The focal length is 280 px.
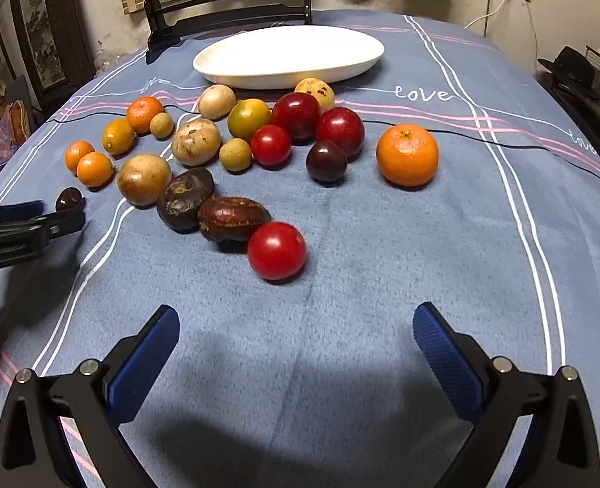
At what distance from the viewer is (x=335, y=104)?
26.1cm

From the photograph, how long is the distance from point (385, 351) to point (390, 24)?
600 millimetres

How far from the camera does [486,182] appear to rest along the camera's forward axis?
0.185 metres

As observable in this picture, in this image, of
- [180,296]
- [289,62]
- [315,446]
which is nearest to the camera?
[315,446]

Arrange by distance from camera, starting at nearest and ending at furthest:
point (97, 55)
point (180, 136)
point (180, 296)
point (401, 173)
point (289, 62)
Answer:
point (180, 296), point (401, 173), point (180, 136), point (289, 62), point (97, 55)

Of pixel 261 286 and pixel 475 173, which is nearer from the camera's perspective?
pixel 261 286

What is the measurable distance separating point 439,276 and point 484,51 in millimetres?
502

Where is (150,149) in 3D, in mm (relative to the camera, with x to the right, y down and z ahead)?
(-152, -94, 246)

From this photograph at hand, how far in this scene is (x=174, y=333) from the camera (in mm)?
102

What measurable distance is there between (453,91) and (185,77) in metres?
0.375

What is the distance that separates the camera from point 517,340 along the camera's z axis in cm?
11.7

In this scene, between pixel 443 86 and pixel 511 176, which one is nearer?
pixel 511 176

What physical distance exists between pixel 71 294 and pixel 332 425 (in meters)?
0.188

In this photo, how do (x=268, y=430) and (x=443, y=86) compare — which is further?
(x=443, y=86)

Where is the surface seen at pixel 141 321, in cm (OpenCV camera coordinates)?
(-9.2, 4.7, 14.1)

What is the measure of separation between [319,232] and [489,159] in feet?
0.558

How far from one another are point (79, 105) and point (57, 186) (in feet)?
0.784

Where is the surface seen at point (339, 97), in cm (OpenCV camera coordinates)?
(4.2, -15.5, 26.8)

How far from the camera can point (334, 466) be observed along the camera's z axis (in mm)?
96

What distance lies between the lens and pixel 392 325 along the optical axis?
0.135 m

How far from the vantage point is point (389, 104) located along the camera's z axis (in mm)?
254

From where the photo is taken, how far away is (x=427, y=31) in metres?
0.395

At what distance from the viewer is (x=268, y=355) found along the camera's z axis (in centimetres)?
13.0
